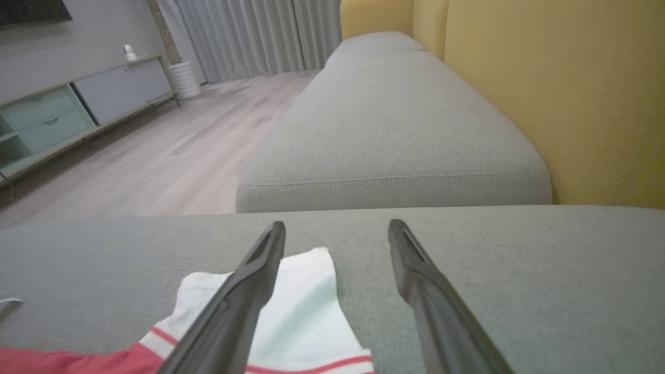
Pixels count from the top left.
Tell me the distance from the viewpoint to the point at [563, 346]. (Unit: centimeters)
roughly 14.9 centimeters
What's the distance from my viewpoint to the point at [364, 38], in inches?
roughly 73.4 inches
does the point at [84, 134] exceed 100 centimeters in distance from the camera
yes
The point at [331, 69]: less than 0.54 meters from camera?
no
